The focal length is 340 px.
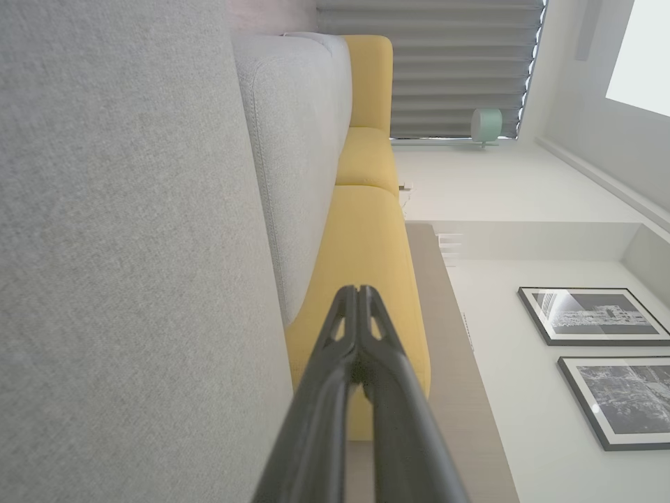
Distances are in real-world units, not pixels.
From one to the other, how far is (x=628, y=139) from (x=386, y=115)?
5.855ft

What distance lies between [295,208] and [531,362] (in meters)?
1.30

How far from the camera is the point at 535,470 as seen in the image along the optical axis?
102.0 cm

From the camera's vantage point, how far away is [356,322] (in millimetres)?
89

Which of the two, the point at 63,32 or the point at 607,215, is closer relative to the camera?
the point at 63,32

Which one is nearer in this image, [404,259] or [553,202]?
[404,259]

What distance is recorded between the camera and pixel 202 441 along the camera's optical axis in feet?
0.82

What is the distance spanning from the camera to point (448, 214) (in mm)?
2102

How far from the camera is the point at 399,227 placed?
4.586 ft

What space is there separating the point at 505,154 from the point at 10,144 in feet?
11.82

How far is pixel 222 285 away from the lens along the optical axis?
11.27 inches

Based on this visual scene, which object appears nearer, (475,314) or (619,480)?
(619,480)

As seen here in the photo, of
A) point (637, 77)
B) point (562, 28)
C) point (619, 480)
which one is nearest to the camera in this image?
point (619, 480)

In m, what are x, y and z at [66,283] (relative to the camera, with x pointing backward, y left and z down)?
(-0.146, 0.113, 0.014)

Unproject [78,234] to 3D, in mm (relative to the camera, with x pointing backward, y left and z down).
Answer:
(-152, 111, -7)

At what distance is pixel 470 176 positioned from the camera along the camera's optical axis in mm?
2660

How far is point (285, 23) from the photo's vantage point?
2.06 m

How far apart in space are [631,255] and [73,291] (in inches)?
102.70

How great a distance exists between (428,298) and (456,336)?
232 mm

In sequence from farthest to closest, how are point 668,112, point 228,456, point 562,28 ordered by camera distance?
point 562,28 > point 668,112 > point 228,456

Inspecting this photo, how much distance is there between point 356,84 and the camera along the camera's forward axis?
2661 mm

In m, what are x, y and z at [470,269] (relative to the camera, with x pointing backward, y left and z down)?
(-2.041, -0.826, 0.109)

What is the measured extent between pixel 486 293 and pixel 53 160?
1954mm
